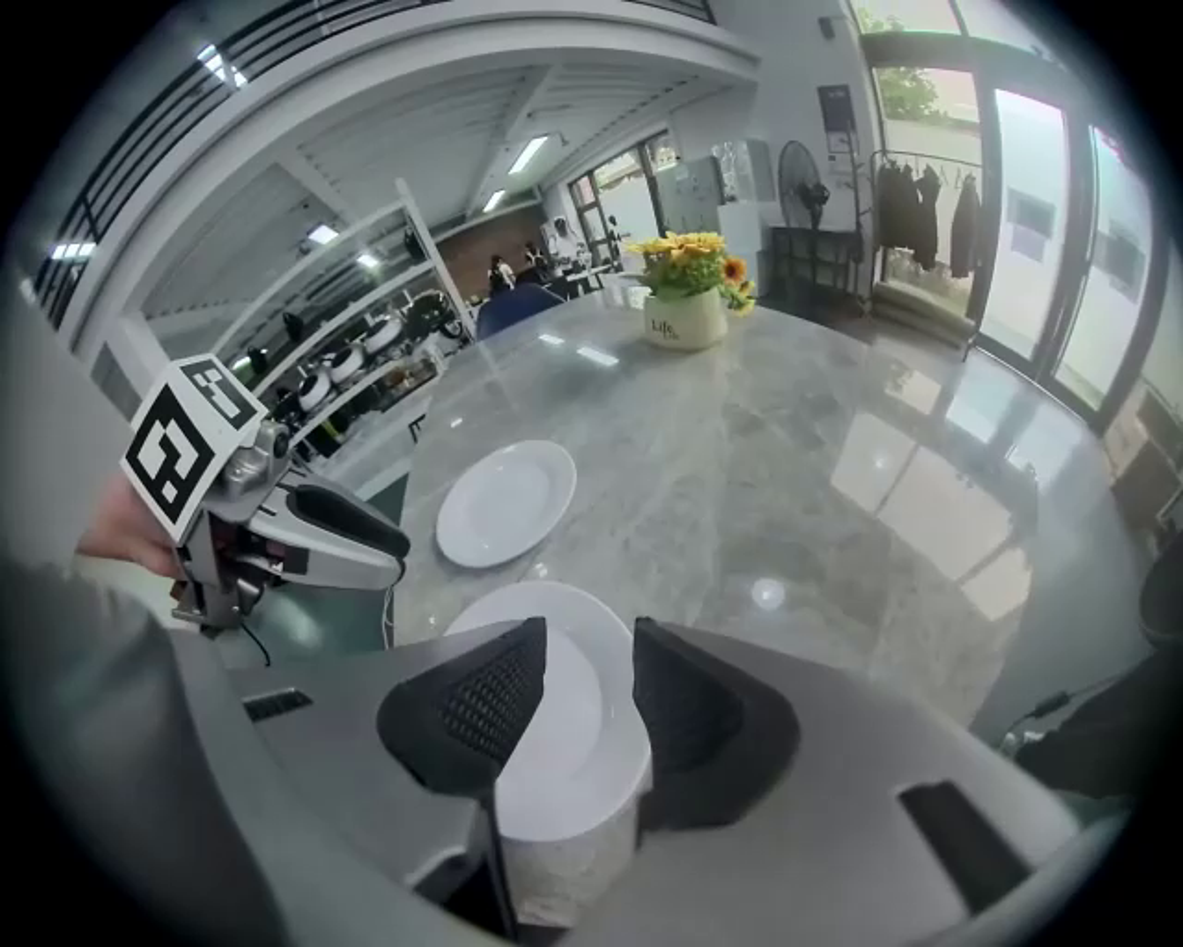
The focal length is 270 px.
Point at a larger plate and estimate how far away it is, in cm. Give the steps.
Position in the image: (507, 498)
Endpoints: (438, 550), (572, 460)
Size in pixels = √((572 - 438)² + (550 - 460)²) = 161 px
Real size ≈ 15.8 cm
Depth = focal length × real size / size in pixels = 270 × 15.8 / 161 = 26.5 cm
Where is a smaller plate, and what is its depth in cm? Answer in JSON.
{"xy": [553, 724], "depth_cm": 12.5}
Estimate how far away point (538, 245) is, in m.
3.828
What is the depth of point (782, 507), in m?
0.179
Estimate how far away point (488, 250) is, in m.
3.708
